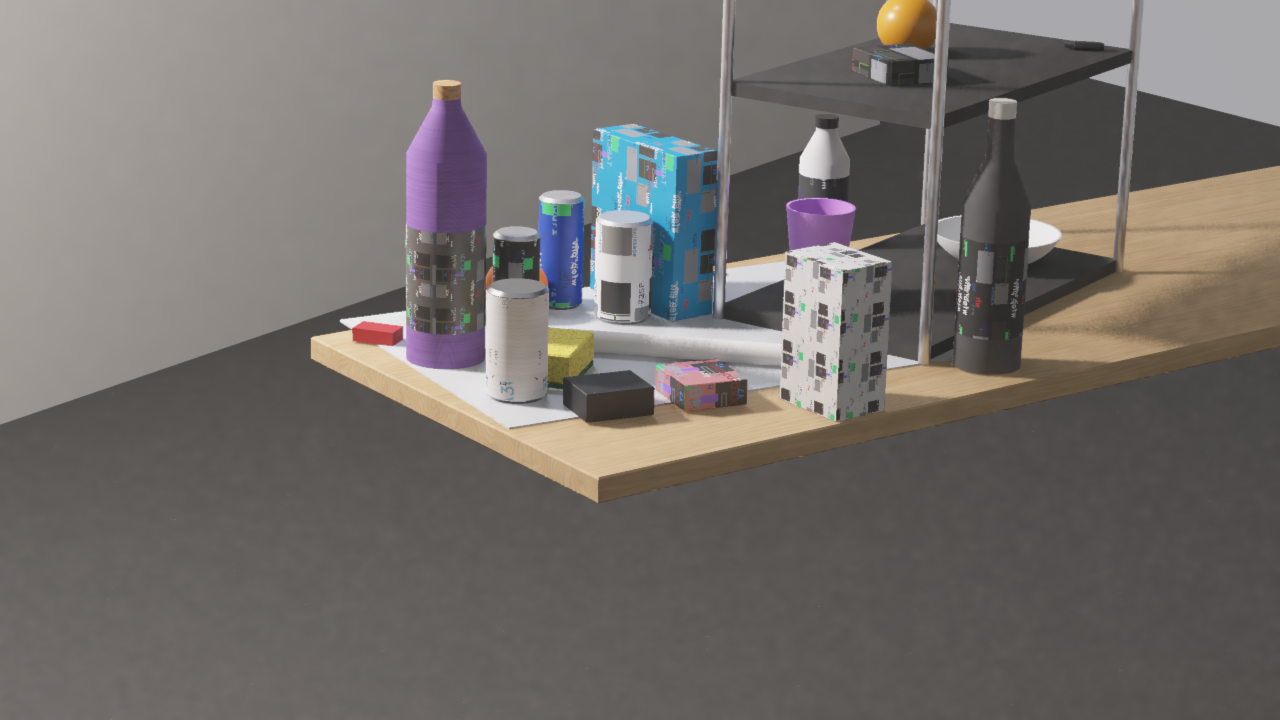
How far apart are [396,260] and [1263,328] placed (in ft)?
11.393

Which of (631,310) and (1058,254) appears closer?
(631,310)

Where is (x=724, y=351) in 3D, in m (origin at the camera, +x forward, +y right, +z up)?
(3.218, 0.094, 0.009)

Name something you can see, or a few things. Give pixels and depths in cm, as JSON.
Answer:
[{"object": "plug", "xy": [1085, 46], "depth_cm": 353.4}]

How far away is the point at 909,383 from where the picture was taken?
3185 mm

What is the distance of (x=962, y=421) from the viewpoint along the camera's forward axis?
230.08 inches

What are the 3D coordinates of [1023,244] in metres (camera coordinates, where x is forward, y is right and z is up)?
(3.185, 0.421, 0.127)

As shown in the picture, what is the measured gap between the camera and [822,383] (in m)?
3.057

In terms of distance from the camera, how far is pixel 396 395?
316.1 centimetres

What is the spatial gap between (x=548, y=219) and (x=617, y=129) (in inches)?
5.95

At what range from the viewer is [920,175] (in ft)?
25.725

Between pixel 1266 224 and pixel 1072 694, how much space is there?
0.988 metres

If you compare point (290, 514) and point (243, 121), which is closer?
point (290, 514)

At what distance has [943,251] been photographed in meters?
3.649

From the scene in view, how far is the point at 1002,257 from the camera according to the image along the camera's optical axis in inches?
125.02

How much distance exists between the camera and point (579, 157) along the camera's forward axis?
23.547 feet

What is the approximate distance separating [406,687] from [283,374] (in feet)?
5.327
